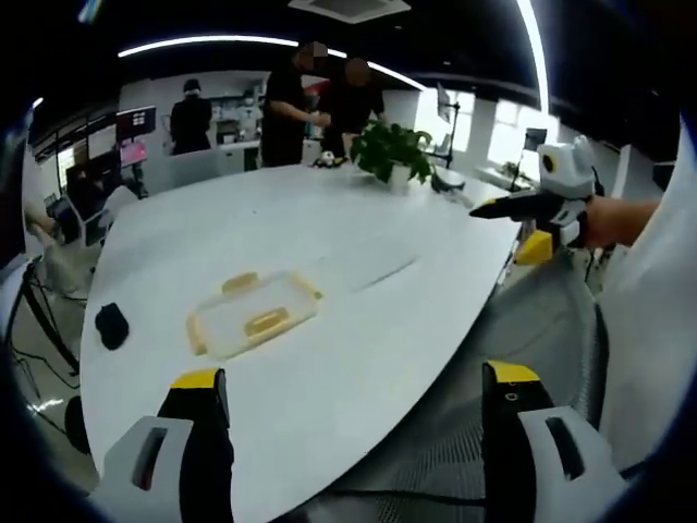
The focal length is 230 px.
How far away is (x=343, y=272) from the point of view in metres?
0.412

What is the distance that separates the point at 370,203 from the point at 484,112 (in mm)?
5673

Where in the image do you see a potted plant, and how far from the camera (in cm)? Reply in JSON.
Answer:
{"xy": [392, 153], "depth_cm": 80.4}

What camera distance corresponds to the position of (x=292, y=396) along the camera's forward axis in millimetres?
215

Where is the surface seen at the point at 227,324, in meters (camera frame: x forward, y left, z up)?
(0.280, 0.178, -0.086)

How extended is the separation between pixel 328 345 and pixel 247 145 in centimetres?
303.5

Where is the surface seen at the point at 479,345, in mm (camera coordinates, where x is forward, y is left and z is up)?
(306, -196, -130)

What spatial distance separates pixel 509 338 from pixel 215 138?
328.7 centimetres

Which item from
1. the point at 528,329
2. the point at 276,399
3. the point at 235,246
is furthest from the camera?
the point at 235,246

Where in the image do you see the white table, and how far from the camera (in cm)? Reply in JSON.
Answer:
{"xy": [359, 228], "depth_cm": 57.6}

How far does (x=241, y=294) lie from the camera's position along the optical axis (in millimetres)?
334

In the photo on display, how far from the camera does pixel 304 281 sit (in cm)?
37.9

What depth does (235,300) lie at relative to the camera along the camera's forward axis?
12.67 inches

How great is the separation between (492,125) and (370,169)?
5.355 m

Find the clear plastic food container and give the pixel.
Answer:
[253,317]

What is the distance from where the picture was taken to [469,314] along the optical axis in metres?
0.349

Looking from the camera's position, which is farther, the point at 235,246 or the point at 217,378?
the point at 235,246

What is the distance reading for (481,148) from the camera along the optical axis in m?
4.428

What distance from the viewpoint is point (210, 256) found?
409 mm

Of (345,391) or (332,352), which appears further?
(332,352)
